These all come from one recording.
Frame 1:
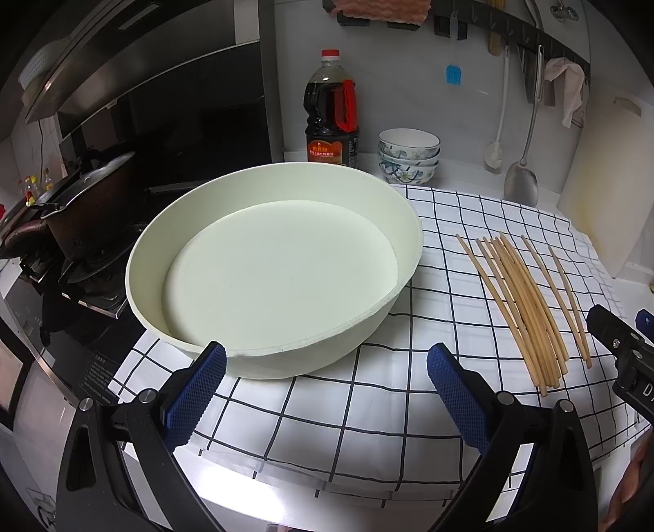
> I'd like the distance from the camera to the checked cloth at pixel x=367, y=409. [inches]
6.7
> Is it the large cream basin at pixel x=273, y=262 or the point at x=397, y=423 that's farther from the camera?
large cream basin at pixel x=273, y=262
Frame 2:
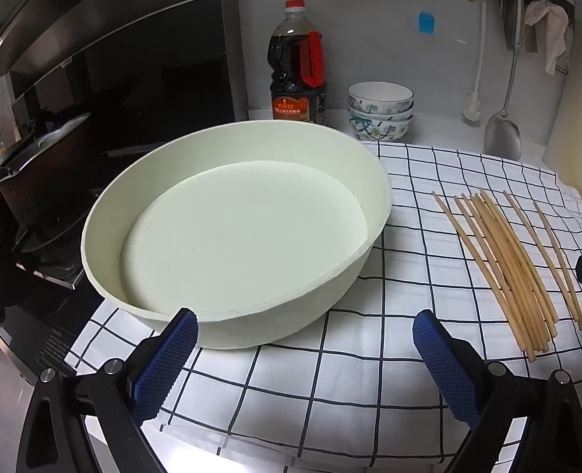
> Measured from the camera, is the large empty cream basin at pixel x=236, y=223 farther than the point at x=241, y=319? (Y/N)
Y.
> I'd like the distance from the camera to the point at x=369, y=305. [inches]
8.5
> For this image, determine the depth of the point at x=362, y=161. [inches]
10.2
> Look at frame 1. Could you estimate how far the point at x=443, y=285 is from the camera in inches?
10.4
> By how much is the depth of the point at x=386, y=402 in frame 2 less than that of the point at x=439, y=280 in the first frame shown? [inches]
4.7
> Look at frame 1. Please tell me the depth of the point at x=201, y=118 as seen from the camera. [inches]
15.7
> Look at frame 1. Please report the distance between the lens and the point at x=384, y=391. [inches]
7.1
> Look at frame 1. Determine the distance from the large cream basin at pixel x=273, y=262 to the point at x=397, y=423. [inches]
7.7
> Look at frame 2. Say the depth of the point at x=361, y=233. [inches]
9.8
